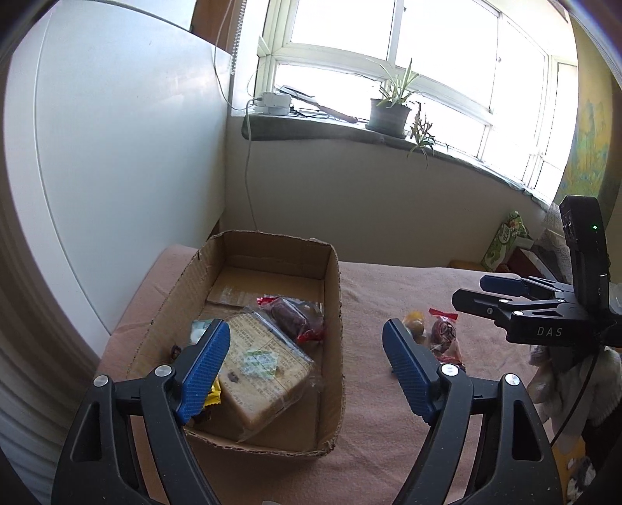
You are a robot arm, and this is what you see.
The dark red-edged snack packet seen at (296, 316) and the spot at (329, 77): distance?
Estimated: 1434 mm.

Checking: how far is the white cabinet door seen at (116, 155) from the spot at (375, 299)?
About 401 mm, straight-line.

Find which of the white cabinet door seen at (116, 155) and the green-potted spider plant seen at (390, 110) lies farther from the camera.
The green-potted spider plant is deeper.

Any idea how far the spot at (483, 313) is from the green-potted spider plant seen at (390, 110)?
My estimate is 716 mm.

what depth is the dark red-edged snack packet seen at (296, 316) at
It's about 241 mm away.

